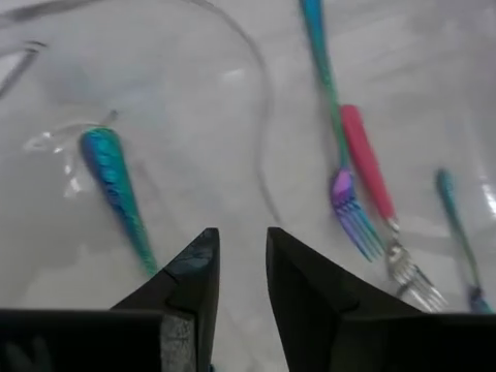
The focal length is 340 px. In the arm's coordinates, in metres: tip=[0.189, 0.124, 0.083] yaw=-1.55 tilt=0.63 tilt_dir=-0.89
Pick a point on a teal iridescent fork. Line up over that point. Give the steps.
Teal iridescent fork: pixel (349, 212)
Where the gripper would land: (151, 226)
Offset right in the picture ≈ 0.153 m
Offset up in the picture ≈ 0.005 m
Picture right, in the arm's axes = (cos(yaw), sin(yaw)) = (cos(-1.55), sin(-1.55)) = (0.021, -1.000)
Picture up, in the arm's axes = (-sin(yaw), cos(yaw)) = (1.000, 0.021)
Move = offset right × picture right + offset up × picture up = 0.153 × (0.021, -1.000) + 0.005 × (1.000, 0.021) = (0.008, -0.153) m
Target = tip + move = (0.189, 0.124) + (0.008, -0.153) = (0.197, -0.029) m
Distance to move = √(0.008² + (-0.153)²) = 0.153 m
Lined up already (within 0.02 m)? 0.153 ≥ 0.02, so no
